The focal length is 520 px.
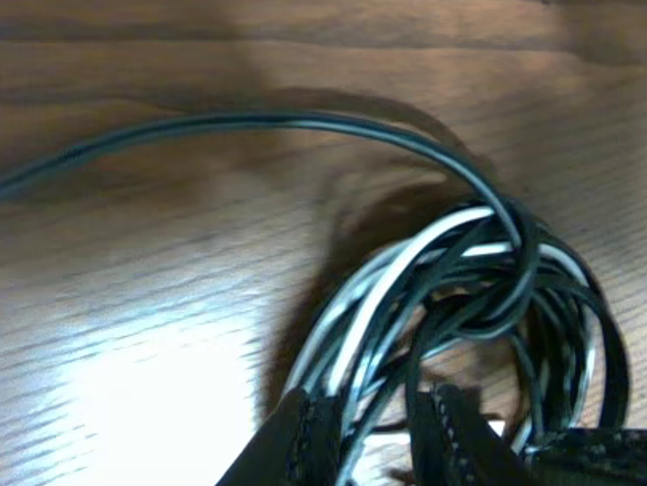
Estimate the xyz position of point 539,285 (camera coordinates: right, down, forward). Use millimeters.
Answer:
(66, 13, 155)

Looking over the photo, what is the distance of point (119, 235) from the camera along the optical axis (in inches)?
5.15

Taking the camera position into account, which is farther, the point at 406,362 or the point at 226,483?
the point at 406,362

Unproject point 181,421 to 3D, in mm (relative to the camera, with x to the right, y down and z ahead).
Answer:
(-38, 48, 145)

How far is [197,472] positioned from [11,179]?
9.0cm

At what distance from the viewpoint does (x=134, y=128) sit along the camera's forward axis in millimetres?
126

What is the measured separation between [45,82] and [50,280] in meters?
0.046

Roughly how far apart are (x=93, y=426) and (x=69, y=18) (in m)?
0.098

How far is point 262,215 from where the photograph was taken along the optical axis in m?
0.142

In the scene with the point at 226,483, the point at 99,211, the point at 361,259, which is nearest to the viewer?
the point at 226,483

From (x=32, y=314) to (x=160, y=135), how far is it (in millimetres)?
52

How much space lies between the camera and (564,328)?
17.0 cm

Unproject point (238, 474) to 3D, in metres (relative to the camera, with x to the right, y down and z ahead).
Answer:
(-0.010, 0.029, 0.066)

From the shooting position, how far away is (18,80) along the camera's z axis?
11.8 centimetres

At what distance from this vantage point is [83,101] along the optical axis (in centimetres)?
12.3

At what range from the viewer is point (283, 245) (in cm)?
14.5

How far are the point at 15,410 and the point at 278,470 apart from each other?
0.305 feet

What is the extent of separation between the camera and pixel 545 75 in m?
0.164

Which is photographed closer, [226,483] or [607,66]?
[226,483]

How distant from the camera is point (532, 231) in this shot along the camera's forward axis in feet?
0.479

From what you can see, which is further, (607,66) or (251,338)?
(607,66)

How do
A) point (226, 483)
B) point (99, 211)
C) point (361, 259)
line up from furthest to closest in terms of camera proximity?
point (361, 259), point (99, 211), point (226, 483)

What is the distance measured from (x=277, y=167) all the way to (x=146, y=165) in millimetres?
33
